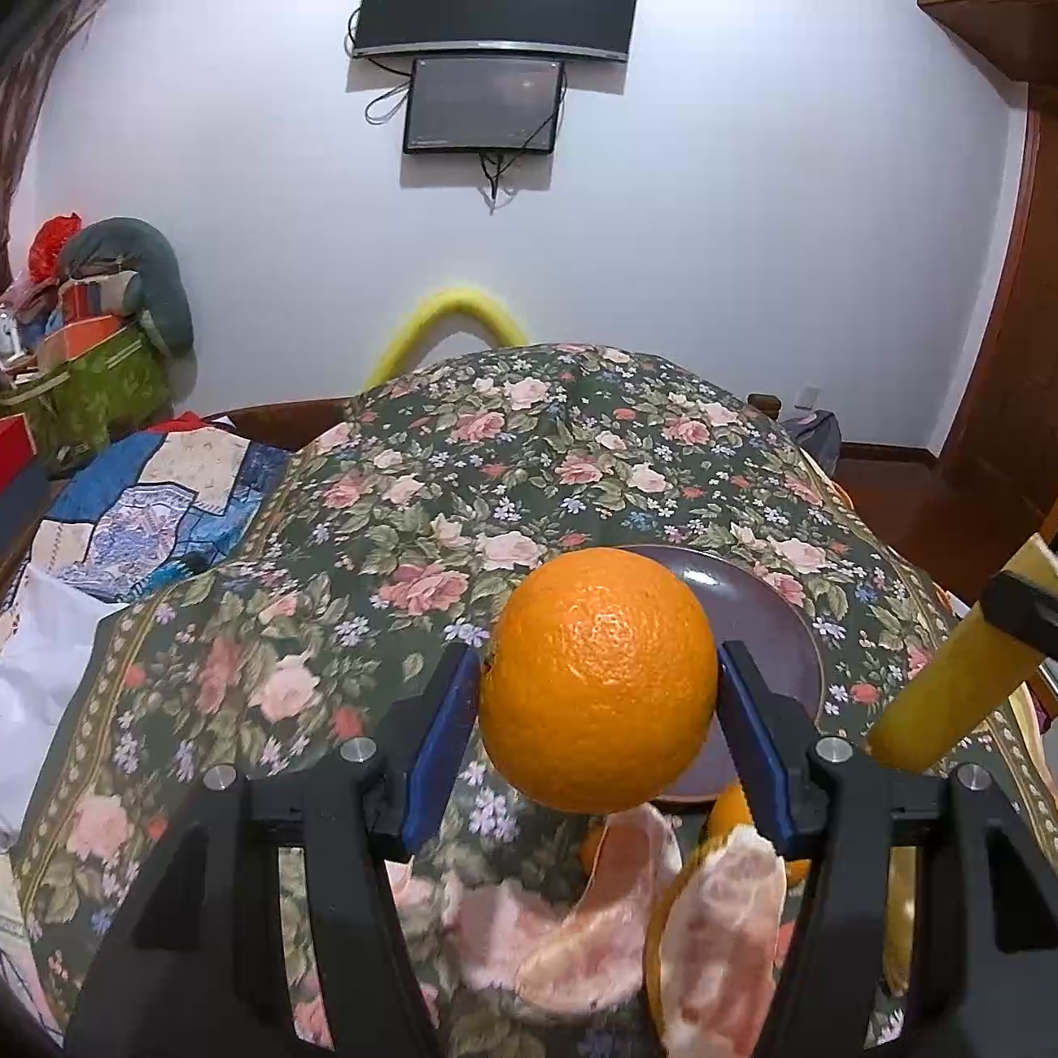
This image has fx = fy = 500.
(1) Teleop here, how wide is the large orange @ column 599, row 681 so I can set the jaws?
Solution: Roughly 4.9 cm
(2) How far is the dark plate @ column 740, row 604 away from the large orange @ column 599, row 681?
Solution: Roughly 27.0 cm
